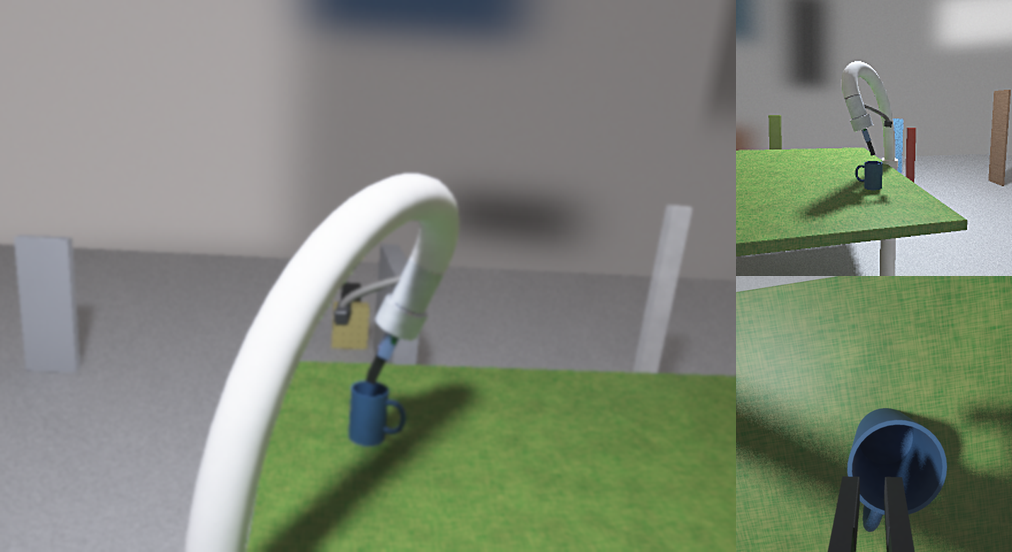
distance from the mug @ <895, 461> to the point at <949, 302> (mm) = 182
sensor-to-mug @ <895, 461> distance (mm) = 225
camera-to-point at <839, 382> distance (mm) = 218
est. distance the point at <839, 382> to the point at <882, 348> (mm) = 59
viewer distance to the point at <766, 300> (mm) = 206
depth at the point at <891, 403> (mm) = 222
range to the point at <882, 348> (mm) = 215
